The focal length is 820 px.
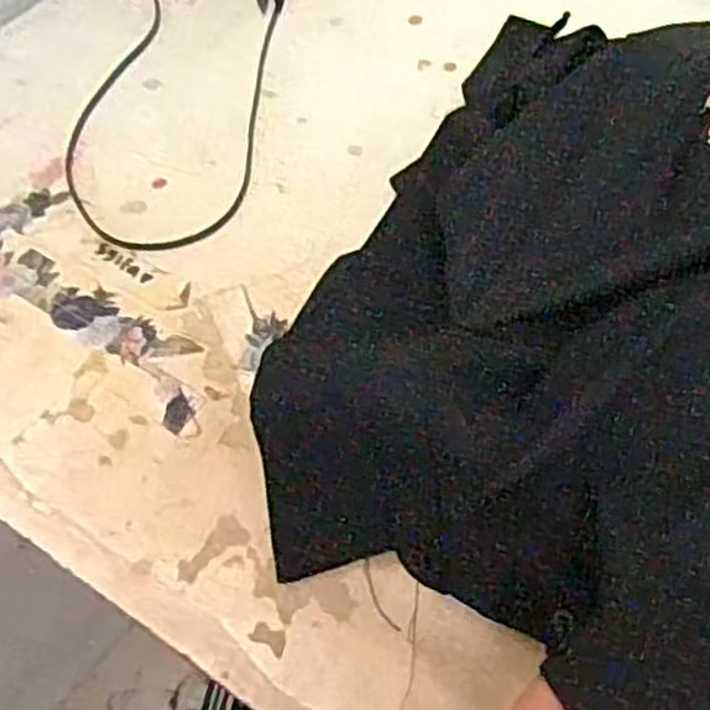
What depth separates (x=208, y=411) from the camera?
451 mm

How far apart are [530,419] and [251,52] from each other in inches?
13.84

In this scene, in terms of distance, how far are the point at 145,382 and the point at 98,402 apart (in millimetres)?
26

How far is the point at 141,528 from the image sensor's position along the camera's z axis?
425 millimetres

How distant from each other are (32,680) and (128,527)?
822 millimetres

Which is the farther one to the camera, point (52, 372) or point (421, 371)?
point (52, 372)

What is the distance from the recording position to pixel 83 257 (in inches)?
20.48

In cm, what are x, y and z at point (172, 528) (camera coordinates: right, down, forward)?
(-8.7, 8.5, 41.9)

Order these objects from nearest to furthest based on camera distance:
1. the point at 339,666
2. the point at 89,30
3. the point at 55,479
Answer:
the point at 339,666, the point at 55,479, the point at 89,30

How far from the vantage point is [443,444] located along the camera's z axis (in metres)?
0.395

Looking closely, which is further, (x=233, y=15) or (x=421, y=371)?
(x=233, y=15)

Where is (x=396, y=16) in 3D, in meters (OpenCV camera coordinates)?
(0.032, -0.244, 0.601)

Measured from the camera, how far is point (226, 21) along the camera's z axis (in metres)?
0.613

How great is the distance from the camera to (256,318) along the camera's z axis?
47.7 cm

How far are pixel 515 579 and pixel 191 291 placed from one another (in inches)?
9.79

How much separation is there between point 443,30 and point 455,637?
0.422 meters

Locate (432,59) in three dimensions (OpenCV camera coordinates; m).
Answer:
(0.055, -0.204, 0.570)

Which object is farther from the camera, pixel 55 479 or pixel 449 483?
pixel 55 479

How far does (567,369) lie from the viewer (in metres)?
0.391

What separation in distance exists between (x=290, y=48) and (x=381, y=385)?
0.308 m

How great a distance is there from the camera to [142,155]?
1.820ft

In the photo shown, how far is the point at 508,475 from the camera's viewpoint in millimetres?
386

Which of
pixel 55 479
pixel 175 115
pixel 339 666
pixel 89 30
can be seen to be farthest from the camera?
pixel 89 30
